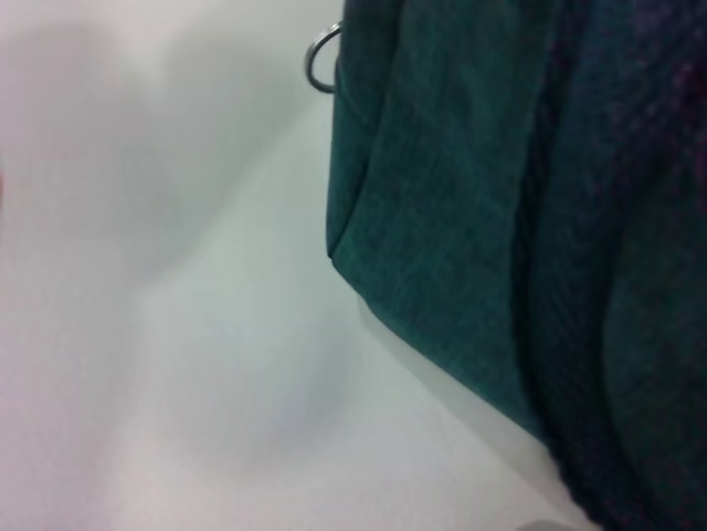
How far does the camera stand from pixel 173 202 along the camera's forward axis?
0.251 metres

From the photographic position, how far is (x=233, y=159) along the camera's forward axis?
258 millimetres

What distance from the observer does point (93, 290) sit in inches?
9.34

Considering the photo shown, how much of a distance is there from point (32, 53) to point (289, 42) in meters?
0.106

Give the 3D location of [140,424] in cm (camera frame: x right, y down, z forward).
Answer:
(-7.1, 5.1, 21.9)

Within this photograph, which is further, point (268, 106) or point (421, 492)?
point (268, 106)

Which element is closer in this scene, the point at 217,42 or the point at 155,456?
the point at 155,456

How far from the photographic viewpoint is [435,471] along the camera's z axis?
213 millimetres

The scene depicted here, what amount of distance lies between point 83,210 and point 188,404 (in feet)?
0.279

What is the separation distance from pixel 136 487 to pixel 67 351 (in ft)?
0.173

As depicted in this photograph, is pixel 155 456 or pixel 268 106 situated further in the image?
pixel 268 106

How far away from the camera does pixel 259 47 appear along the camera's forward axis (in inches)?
11.00

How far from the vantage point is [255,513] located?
20.8 centimetres

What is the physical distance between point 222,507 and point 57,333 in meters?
0.083

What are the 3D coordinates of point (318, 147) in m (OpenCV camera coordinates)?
(-0.017, -0.047, 0.260)

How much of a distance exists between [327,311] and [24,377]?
0.103m

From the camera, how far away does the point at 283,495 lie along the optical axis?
0.689ft

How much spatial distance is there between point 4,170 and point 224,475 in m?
0.144

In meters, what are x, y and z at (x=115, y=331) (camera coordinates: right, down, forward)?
(-0.084, 0.022, 0.231)

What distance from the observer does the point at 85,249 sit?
243mm

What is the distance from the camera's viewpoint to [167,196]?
25.2 centimetres
